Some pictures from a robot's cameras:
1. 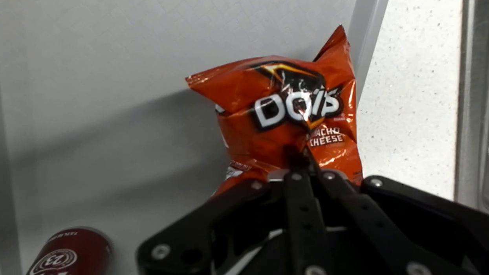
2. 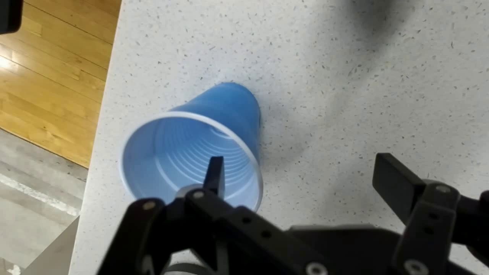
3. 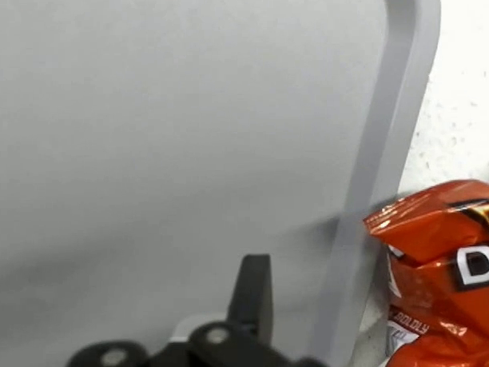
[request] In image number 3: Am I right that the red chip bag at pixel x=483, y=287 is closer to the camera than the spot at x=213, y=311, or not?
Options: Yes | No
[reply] Yes
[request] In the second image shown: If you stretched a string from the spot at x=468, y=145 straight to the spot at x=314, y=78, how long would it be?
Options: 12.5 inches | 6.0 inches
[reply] 6.0 inches
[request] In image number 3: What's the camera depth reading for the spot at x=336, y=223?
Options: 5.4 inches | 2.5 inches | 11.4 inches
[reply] 11.4 inches
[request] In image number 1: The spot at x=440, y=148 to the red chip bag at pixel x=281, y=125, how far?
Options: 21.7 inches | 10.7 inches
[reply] 10.7 inches
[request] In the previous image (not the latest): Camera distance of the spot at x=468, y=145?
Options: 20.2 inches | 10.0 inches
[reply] 10.0 inches
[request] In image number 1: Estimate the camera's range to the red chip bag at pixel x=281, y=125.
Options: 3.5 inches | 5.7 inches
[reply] 5.7 inches
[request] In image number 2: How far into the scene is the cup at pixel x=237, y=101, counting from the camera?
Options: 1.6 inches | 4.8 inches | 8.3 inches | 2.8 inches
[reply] 8.3 inches
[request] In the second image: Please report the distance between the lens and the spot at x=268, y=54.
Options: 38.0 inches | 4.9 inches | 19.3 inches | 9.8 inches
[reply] 9.8 inches
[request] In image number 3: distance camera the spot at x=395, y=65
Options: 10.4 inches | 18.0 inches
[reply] 10.4 inches
